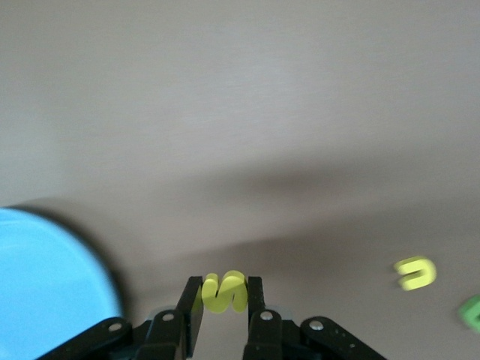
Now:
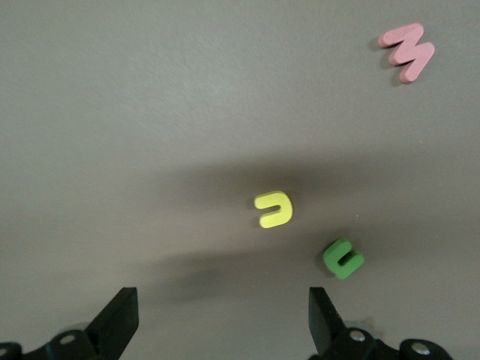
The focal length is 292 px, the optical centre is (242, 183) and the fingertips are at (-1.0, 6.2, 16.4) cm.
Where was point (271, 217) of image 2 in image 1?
[412, 280]
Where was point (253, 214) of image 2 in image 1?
[394, 277]
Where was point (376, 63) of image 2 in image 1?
out of view
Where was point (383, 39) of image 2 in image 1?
out of view
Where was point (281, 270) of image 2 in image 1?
[421, 324]
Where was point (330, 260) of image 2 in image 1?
[467, 316]
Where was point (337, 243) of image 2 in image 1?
[473, 301]
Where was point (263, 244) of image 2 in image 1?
[405, 303]
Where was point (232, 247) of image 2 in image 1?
[376, 306]
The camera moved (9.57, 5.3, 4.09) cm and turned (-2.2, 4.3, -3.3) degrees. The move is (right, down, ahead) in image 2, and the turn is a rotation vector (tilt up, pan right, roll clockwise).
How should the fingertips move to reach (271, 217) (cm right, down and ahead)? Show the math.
Match in image 1: (412, 280)
Lens distortion: small
Without the rotation = (412, 280) rotated by (2.2, -4.3, 3.3) degrees = (377, 273)
Disparity in x = 377 - 271 = 106 px
Pixels from centre = 377 - 242 = 135 px
Depth = (focal length * move right - pixels from centre * move ahead) / disparity = (292 * 9.57 - 135 * 4.09) / 106 = (2794.44 - 552.15) / 106 = 2242.29 / 106 = 21.2 cm
Right of the camera = (x - centre x) * depth / focal length = (271 - 242) * 21.2 / 292 = 2.1 cm
Down from the camera = (y - centre y) * depth / focal length = (217 - 183) * 21.2 / 292 = 2.5 cm
Offset = (right, down, depth) - fingertips = (2.1, 2.5, 21.2) - (-1.0, 6.2, 16.4) = (3.1, -3.7, 4.8) cm
Between the fingers? no
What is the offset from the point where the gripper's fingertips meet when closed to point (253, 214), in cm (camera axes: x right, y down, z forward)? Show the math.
Match in image 1: (394, 277)
Lens distortion: small
Without the rotation = (394, 277) rotated by (2.2, -4.3, 3.3) degrees = (361, 269)
Disparity in x = 361 - 253 = 108 px
Pixels from centre = 361 - 242 = 119 px
Depth = (focal length * move right - pixels from centre * move ahead) / disparity = (292 * 9.57 - 119 * 4.09) / 108 = (2794.44 - 486.71) / 108 = 2307.73 / 108 = 21.4 cm
Right of the camera = (x - centre x) * depth / focal length = (253 - 242) * 21.4 / 292 = 0.8 cm
Down from the camera = (y - centre y) * depth / focal length = (214 - 183) * 21.4 / 292 = 2.3 cm
Offset = (right, down, depth) - fingertips = (0.8, 2.3, 21.4) - (-1.0, 6.2, 16.4) = (1.8, -3.9, 5.0) cm
Between the fingers? no
